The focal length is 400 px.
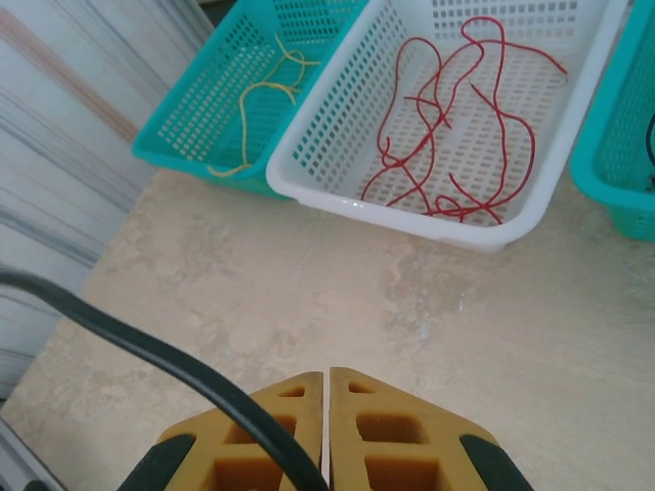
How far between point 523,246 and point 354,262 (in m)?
0.170

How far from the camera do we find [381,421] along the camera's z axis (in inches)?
2.86

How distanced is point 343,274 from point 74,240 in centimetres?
50.8

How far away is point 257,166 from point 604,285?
1.110 feet

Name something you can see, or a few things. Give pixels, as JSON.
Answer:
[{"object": "cable", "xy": [123, 338]}]

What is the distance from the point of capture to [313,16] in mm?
630

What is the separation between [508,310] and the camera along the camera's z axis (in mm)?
355

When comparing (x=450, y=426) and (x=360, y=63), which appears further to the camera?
(x=360, y=63)

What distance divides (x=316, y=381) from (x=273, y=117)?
0.594 meters

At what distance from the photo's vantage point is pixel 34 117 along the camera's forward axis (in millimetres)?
602

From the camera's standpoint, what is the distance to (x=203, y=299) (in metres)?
0.515

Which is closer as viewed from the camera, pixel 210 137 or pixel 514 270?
pixel 514 270

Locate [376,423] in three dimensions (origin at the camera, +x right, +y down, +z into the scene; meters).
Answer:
(0.009, 0.033, 0.073)

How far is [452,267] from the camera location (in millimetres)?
396

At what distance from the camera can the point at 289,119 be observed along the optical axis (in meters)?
0.442

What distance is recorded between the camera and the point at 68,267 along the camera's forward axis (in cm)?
67.9

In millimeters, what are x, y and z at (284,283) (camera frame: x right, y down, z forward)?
(-48, 48, 473)

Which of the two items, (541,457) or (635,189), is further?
(635,189)
